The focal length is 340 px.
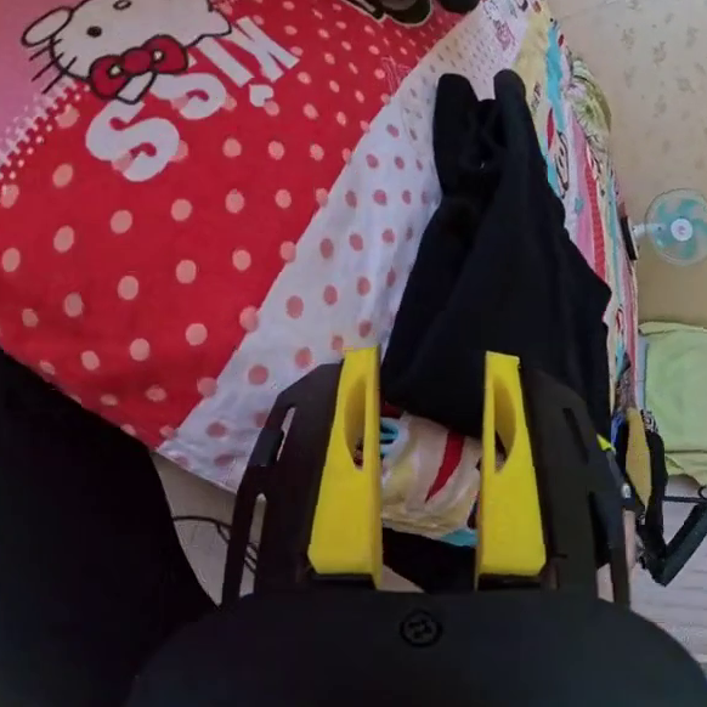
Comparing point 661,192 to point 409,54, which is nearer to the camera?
point 409,54

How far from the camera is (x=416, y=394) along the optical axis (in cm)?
18.5

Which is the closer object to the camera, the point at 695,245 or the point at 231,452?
the point at 231,452

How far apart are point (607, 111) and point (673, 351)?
186.2 cm

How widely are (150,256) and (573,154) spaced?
98.7 centimetres

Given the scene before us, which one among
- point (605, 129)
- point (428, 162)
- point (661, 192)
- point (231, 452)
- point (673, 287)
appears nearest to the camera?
point (231, 452)

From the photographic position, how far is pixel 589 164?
0.84 meters

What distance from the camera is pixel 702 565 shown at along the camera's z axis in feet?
4.06

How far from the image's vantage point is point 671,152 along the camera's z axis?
1025 mm

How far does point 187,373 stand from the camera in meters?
0.13

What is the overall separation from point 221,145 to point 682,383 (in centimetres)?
277.7

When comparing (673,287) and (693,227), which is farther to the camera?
(673,287)

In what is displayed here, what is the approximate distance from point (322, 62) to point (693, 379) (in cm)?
277.8

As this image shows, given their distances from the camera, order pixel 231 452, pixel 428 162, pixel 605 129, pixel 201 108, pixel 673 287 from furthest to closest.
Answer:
1. pixel 673 287
2. pixel 605 129
3. pixel 428 162
4. pixel 231 452
5. pixel 201 108

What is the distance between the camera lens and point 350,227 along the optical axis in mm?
174

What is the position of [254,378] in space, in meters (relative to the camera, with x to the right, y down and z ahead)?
(-0.043, 0.010, 0.148)

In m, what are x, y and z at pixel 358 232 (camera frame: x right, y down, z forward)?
(0.001, -0.064, 0.179)

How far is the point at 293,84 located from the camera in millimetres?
149

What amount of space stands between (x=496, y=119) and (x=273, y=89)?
0.656 feet

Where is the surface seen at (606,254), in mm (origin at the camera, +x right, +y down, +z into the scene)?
(777, -324, 851)

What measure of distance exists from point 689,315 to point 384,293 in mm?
2910

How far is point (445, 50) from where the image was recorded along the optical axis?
0.869 feet

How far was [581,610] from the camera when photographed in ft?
0.13
